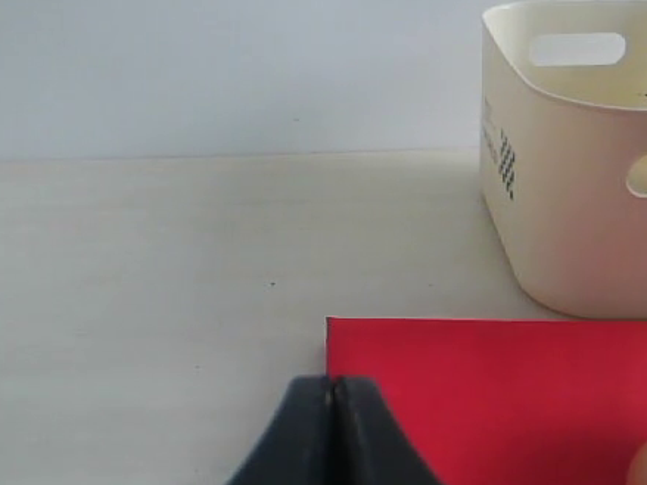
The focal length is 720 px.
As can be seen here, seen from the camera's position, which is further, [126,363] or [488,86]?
[488,86]

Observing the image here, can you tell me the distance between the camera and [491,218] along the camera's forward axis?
0.58 meters

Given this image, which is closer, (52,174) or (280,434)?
(280,434)

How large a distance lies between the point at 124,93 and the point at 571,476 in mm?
527

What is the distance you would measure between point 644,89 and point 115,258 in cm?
45.4

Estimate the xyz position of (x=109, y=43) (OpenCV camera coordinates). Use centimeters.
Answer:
(-19.5, -18.2, 66.6)

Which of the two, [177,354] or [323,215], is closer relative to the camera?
[177,354]

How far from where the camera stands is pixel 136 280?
0.52 metres

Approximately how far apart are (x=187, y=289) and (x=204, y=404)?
12.1cm

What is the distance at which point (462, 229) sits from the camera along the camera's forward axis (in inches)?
22.59

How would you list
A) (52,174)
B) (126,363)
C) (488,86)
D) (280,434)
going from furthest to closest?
(52,174)
(488,86)
(126,363)
(280,434)

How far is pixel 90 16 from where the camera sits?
0.65 m

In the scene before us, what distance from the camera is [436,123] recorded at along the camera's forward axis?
70.9cm

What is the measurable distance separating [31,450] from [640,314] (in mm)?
363

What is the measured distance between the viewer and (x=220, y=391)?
41.3cm

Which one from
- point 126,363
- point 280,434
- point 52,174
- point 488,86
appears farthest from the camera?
point 52,174

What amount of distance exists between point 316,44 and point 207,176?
15.8 centimetres

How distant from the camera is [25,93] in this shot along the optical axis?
0.69 metres

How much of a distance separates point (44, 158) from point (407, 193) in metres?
0.36

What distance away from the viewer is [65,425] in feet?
1.30

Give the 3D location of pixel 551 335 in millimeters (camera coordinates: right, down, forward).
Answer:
(136, 55, 432)

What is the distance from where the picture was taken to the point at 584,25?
0.60 meters

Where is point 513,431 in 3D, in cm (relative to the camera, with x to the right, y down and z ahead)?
(9.6, 9.5, 36.8)
